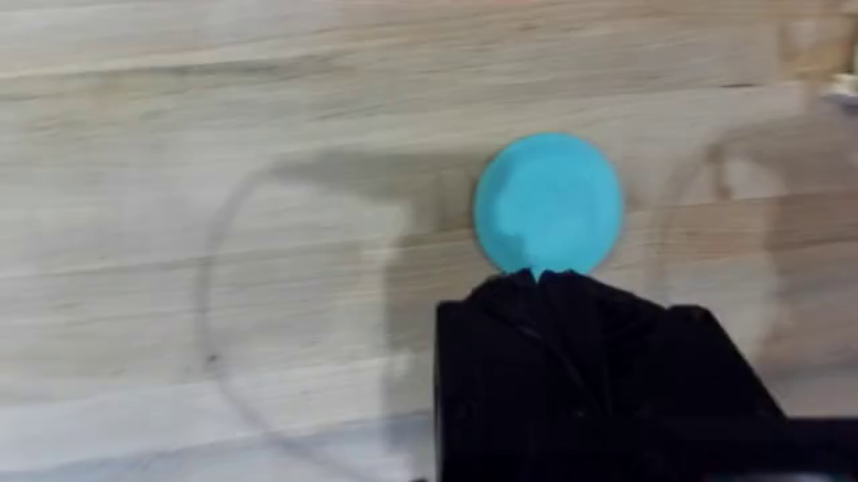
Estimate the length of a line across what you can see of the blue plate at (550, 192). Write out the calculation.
Physical size ≈ 11.7 cm
Opposite edges: (473, 210), (623, 198)
Size in the image = sqrt((623 - 473)^2 + (210 - 198)^2) = 150 px
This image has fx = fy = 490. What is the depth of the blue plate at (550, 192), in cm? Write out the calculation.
Distance = focal length * physical size / size in the image = 490 * 11.7 / 150 = 38.2 cm
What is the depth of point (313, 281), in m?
0.37
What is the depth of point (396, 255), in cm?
37.3
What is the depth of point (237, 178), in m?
0.36
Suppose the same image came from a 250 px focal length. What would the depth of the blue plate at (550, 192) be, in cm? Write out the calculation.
Distance = focal length * physical size / size in the image = 250 * 11.7 / 150 = 19.5 cm
